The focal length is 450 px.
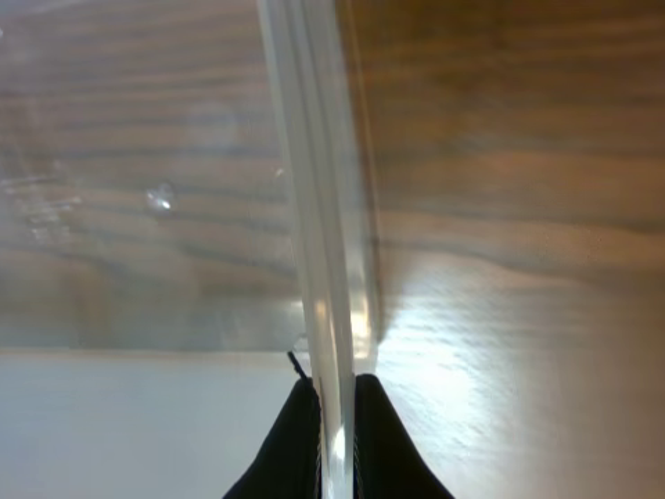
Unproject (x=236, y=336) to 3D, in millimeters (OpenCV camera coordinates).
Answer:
(-45, 40, 209)

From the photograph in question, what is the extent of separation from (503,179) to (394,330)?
0.245 ft

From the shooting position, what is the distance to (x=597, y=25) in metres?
0.134

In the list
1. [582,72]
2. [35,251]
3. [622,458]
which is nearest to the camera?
[582,72]

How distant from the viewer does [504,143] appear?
15.2cm

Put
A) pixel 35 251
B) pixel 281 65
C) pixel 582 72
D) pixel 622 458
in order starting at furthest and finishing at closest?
pixel 35 251, pixel 622 458, pixel 281 65, pixel 582 72

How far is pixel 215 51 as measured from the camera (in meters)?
0.166

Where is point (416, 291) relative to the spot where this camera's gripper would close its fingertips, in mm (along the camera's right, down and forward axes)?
(34, -18, 85)

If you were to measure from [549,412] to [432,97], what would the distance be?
135mm

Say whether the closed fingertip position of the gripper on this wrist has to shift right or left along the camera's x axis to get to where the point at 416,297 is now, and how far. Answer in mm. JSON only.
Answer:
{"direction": "right", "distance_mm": 34}

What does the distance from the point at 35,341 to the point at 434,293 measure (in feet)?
0.713

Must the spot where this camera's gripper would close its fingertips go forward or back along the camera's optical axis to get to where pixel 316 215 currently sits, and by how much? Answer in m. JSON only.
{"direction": "forward", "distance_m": 0.084}

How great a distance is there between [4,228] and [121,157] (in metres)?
0.085

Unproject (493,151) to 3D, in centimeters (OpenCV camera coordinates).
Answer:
(5.6, -3.4, 15.4)

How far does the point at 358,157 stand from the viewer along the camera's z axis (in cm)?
16.6

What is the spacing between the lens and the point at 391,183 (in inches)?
6.57

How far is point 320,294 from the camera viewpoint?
190 mm

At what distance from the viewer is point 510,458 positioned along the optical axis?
197mm

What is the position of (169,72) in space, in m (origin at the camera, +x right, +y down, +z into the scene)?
(-0.063, -0.068, 0.173)

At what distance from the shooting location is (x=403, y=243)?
0.571ft

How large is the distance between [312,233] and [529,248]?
82 millimetres

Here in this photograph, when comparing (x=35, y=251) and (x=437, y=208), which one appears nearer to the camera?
(x=437, y=208)

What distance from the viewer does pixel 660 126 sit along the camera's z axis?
139mm

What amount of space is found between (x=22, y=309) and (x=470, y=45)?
10.01 inches

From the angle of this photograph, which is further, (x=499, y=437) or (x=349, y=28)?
(x=499, y=437)

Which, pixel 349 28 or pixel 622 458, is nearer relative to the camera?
pixel 349 28

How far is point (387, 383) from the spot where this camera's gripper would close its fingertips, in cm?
11.0
